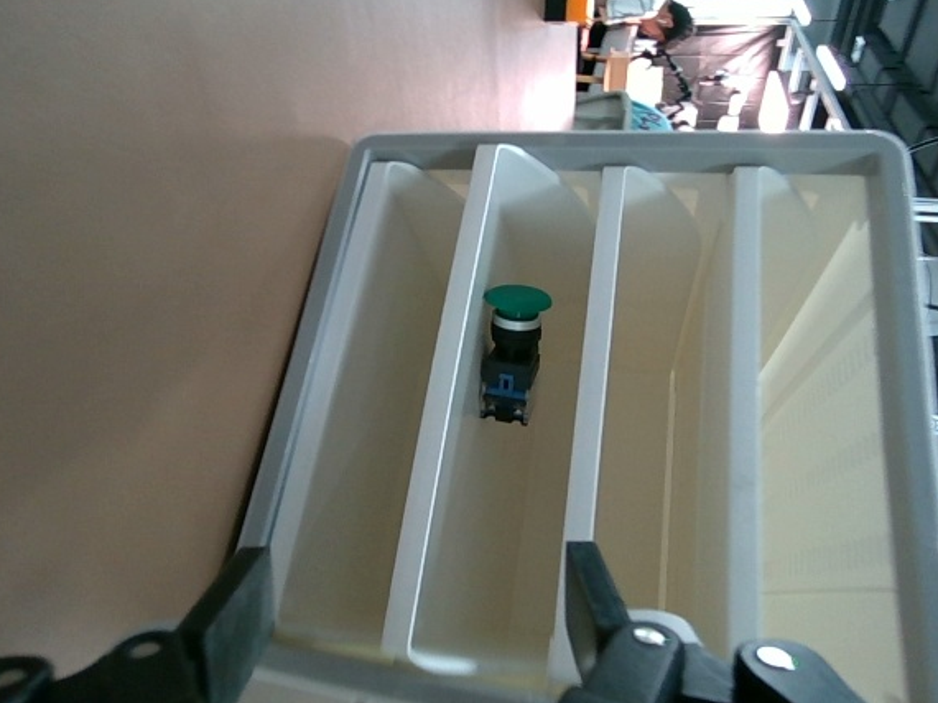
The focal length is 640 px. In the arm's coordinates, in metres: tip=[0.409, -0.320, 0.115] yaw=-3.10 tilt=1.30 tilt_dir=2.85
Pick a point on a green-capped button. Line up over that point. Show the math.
Green-capped button: at (519, 303)
Going straight down, the gripper lands at: (45, 491)
Error right in the image ≈ 0.217 m
Error up in the image ≈ -0.011 m (as if seen from straight overhead; perspective puts the point's pixel above the landing spot)
Image right, in the arm's axes = (cos(yaw), sin(yaw)) = (cos(-3.10), sin(-3.10)) = (-0.999, -0.042)
Image up, in the arm's axes = (-sin(yaw), cos(yaw)) = (0.042, -0.999)
Move = error right * image right + error up * image up = 0.217 * (-0.999, -0.042) + (-0.011) * (0.042, -0.999) = (-0.217, 0.002) m
New position = tip + move = (0.409, -0.320) + (-0.217, 0.002) = (0.192, -0.318) m
Distance to move = sqrt((-0.217)^2 + 0.002^2) = 0.217 m
Lined up to begin with (within 0.02 m)? 0.217 >= 0.02, so no
